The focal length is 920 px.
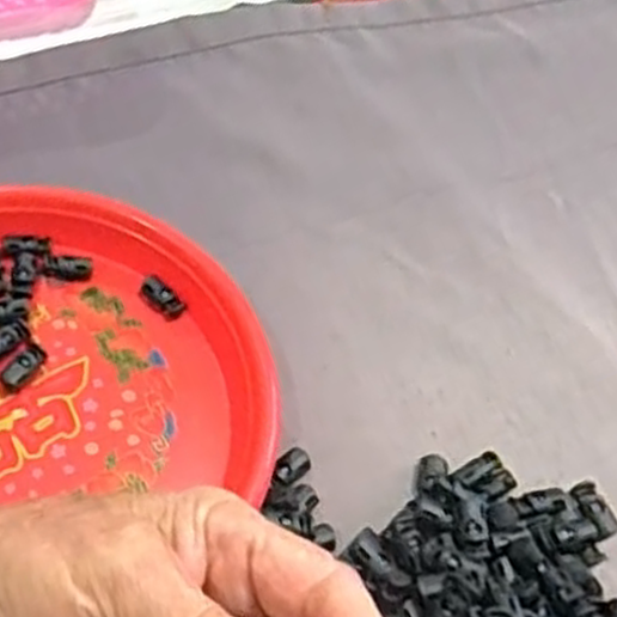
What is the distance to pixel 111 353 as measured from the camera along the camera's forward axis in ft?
1.583

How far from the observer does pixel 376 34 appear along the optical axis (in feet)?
2.218

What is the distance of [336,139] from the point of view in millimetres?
602

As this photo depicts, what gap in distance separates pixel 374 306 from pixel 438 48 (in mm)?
241

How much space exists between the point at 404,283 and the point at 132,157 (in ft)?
0.610

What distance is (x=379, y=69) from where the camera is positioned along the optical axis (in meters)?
0.653

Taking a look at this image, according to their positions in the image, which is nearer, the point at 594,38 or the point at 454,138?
the point at 454,138

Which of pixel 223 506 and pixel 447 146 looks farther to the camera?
pixel 447 146

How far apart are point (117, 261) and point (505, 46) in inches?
13.69

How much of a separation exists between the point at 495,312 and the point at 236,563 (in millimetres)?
351

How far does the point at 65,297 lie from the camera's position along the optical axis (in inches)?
19.68

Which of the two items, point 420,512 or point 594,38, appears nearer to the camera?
point 420,512

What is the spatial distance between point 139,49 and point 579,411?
0.361 m

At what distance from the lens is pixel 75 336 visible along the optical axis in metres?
0.485

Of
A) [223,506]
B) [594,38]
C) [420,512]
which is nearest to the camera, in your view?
[223,506]

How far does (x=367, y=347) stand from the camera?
519mm

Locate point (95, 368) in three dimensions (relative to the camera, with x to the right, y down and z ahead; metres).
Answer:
(-0.113, 0.032, 0.475)

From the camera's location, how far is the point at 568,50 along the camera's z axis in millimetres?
699

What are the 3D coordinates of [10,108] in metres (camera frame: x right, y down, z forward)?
(-0.194, -0.130, 0.576)

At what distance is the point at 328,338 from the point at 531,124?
0.758 feet

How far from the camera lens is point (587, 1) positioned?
0.736 metres

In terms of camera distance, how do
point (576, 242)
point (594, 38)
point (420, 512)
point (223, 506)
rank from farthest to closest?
point (594, 38) > point (576, 242) > point (420, 512) > point (223, 506)

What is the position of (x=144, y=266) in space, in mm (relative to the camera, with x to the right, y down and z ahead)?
(-92, -24, 504)
